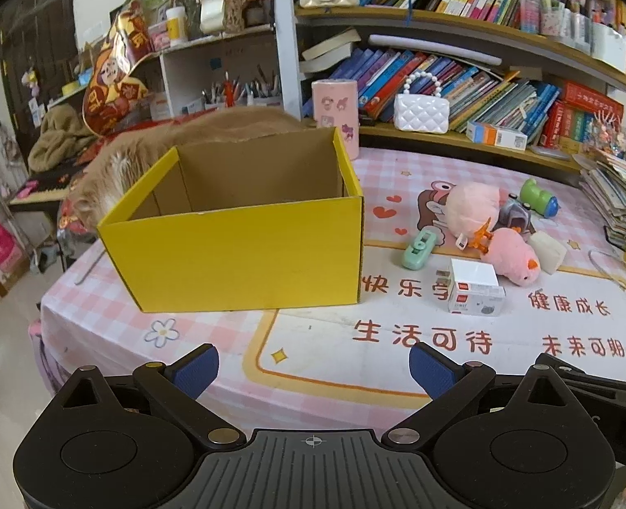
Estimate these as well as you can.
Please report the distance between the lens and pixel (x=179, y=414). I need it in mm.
65 mm
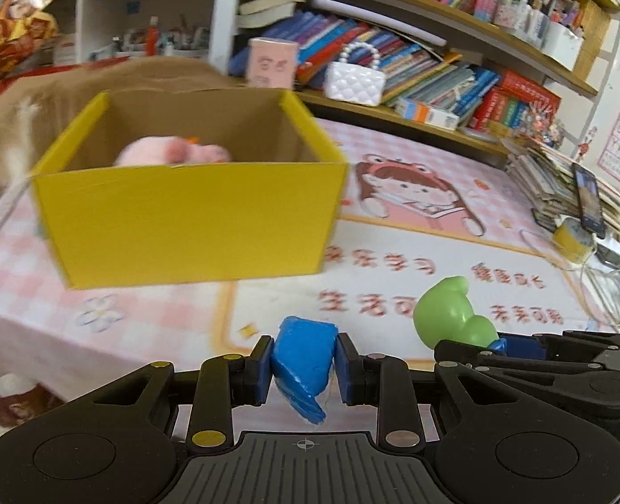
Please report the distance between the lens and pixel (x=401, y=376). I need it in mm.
86 mm
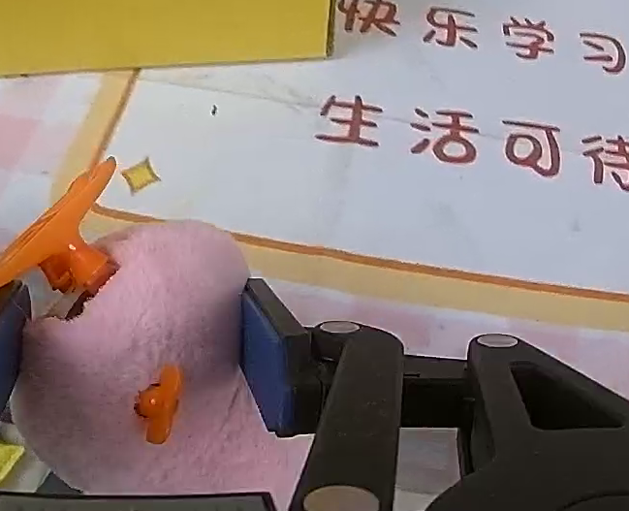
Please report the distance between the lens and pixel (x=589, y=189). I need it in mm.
269 mm
